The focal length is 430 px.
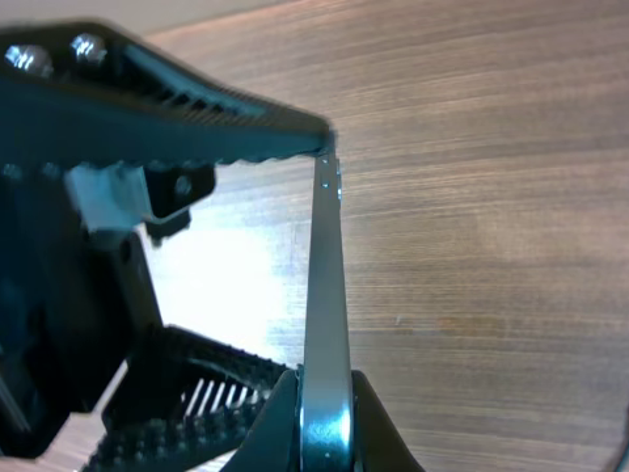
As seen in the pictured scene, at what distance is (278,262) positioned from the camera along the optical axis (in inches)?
16.69

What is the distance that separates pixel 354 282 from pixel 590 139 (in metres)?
0.241

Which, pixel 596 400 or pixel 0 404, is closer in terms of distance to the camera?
pixel 0 404

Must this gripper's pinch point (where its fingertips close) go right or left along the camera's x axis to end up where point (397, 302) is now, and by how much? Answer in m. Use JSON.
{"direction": "right", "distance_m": 0.072}

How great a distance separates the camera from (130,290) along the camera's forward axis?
158 mm

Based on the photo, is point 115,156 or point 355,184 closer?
point 115,156

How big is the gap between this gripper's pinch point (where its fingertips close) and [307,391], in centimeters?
1.9

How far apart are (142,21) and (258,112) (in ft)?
1.836

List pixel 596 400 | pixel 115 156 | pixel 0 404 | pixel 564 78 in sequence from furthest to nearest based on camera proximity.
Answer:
pixel 564 78 > pixel 596 400 > pixel 0 404 > pixel 115 156

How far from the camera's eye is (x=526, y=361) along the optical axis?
331mm

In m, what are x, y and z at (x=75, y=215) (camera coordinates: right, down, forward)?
(-0.076, -0.006, 0.136)

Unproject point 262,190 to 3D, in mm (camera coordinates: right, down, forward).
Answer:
(-54, -48, 453)

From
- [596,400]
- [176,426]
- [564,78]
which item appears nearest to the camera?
[176,426]

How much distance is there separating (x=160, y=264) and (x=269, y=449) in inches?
17.33

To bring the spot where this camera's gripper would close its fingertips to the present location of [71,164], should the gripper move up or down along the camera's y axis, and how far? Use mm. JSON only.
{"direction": "up", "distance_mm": 49}

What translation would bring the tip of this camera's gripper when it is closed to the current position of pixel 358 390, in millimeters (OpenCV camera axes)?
(6, -5, -14)

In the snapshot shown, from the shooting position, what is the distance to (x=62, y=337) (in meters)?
0.131

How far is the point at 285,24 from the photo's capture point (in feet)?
1.659

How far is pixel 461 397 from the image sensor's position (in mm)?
339

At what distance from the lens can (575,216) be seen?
0.347m

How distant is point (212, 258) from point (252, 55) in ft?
0.816

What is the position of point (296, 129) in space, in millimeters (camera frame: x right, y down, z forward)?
(-4, -26, 105)

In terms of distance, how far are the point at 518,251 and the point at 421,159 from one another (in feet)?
0.400

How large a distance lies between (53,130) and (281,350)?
1.120ft

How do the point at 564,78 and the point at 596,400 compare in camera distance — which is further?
the point at 564,78

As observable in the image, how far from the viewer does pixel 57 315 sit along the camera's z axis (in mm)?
127

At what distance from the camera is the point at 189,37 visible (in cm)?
55.2
